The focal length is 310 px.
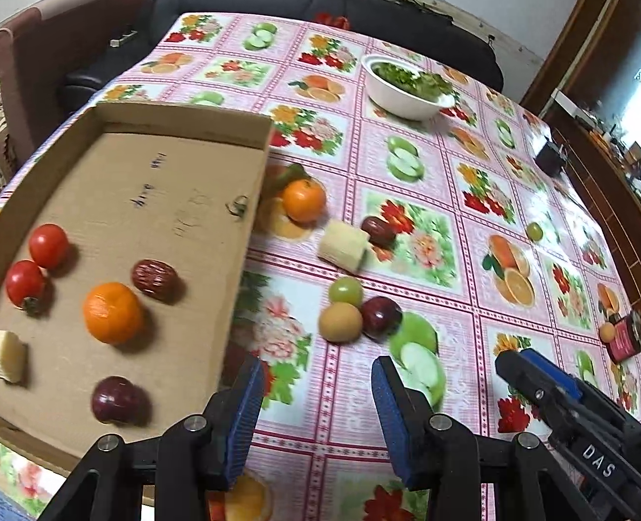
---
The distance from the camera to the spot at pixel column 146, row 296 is 17.2 centimeters.
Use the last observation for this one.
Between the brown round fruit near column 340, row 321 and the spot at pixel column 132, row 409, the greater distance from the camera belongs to the brown round fruit near column 340, row 321.
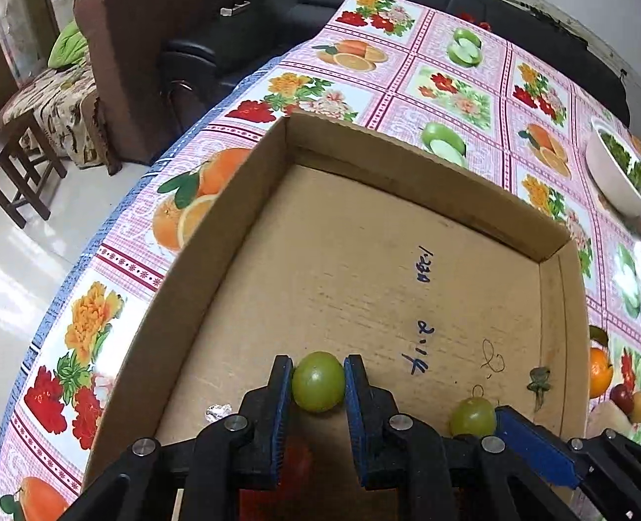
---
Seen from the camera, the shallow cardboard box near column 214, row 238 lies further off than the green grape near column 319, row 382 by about 2.4 centimeters.
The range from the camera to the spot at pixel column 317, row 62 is 26.7 centimeters.
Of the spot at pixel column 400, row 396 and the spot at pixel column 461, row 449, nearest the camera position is the spot at pixel column 461, row 449.
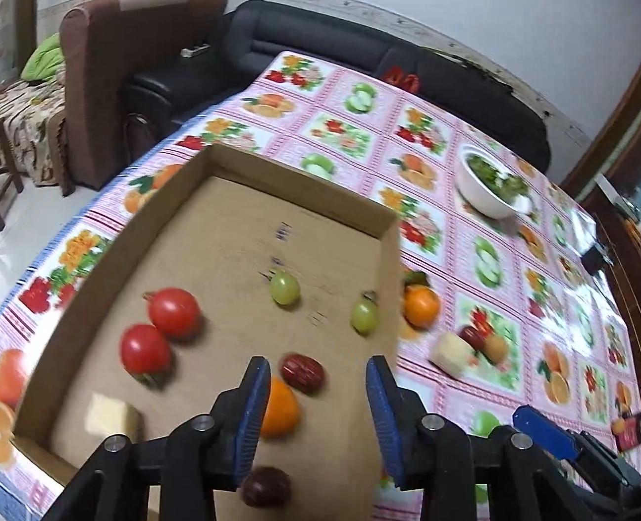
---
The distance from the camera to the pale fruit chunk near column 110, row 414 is 12.1 centimeters.
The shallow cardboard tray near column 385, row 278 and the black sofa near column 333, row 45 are 139.8 centimeters apart.
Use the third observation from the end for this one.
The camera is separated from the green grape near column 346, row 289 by 19.9 centimeters.
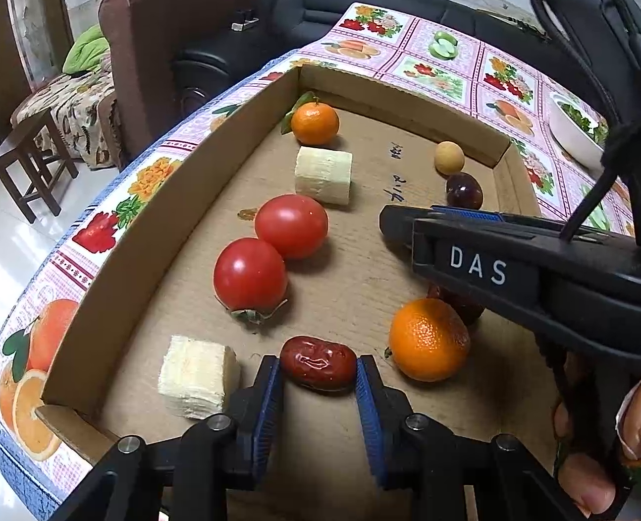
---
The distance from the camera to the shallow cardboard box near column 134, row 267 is 12.2 centimeters.
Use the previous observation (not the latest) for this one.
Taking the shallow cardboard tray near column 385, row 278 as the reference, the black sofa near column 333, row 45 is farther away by 93.2 centimeters.
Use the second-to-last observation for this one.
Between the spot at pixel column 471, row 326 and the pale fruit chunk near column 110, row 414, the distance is 29.5 centimeters.
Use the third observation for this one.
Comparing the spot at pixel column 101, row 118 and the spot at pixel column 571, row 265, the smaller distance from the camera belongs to the spot at pixel column 571, row 265.
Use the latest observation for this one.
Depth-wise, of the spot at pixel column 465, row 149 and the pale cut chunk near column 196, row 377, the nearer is the pale cut chunk near column 196, row 377.
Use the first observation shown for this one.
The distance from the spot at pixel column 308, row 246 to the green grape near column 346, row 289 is 5.3 centimeters.
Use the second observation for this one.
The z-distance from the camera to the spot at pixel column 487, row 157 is 23.0 centimeters.
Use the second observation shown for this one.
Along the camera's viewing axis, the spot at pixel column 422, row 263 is 16.4 centimeters out.
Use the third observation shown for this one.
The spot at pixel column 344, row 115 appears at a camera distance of 46.5 centimeters.
